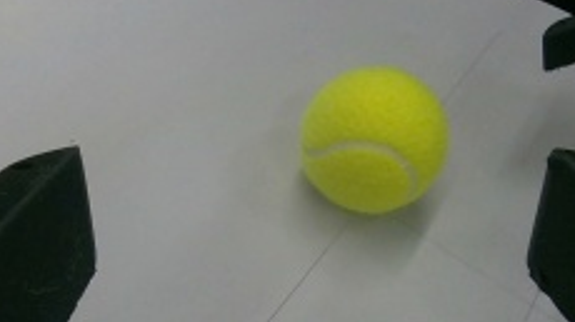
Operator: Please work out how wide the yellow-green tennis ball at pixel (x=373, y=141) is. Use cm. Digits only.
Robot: 6.2
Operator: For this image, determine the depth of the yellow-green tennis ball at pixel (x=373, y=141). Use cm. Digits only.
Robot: 22.1
